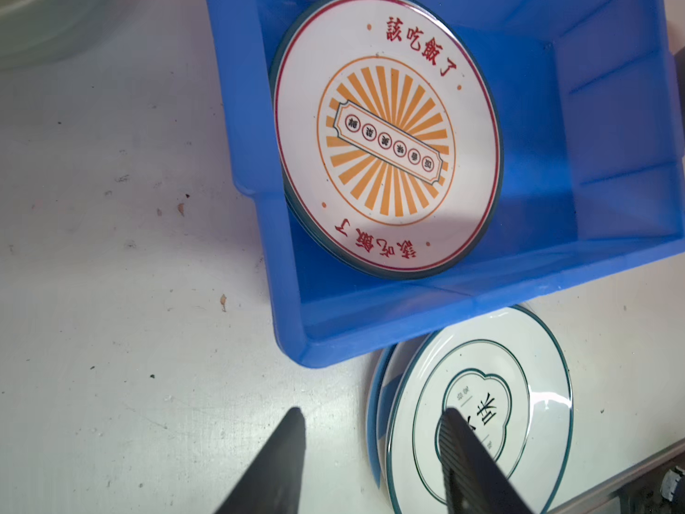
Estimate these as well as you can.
Length of the straight line joining the surface at (62, 74) and the surface at (115, 178) (m)? Answer in a sentence.
Answer:
From the surface at (62, 74) to the surface at (115, 178) it is 0.061 meters.
nearer the camera? the surface at (92, 409) or the surface at (525, 442)
Answer in a sentence.
Answer:
When the surface at (92, 409) and the surface at (525, 442) are compared by distance to the camera, the closer is the surface at (92, 409).
depth from camera for the surface at (62, 74)
Measure in m. Answer in a sentence.
Answer:
From the lens, the surface at (62, 74) is about 0.198 meters away.
Give the range difference of the surface at (637, 319) relative to the surface at (162, 309). Measure in m. Answer in a sentence.
Answer:
The front-to-back separation from the surface at (162, 309) back to the surface at (637, 319) is 0.161 meters.
Say whether the surface at (559, 34) is located less than 0.2 meters from the camera that shot this.
Answer:
no
Let me know the depth of the surface at (115, 178). Measure in m. Answer in a sentence.
Answer:
The surface at (115, 178) lies at roughly 0.205 meters from the camera.
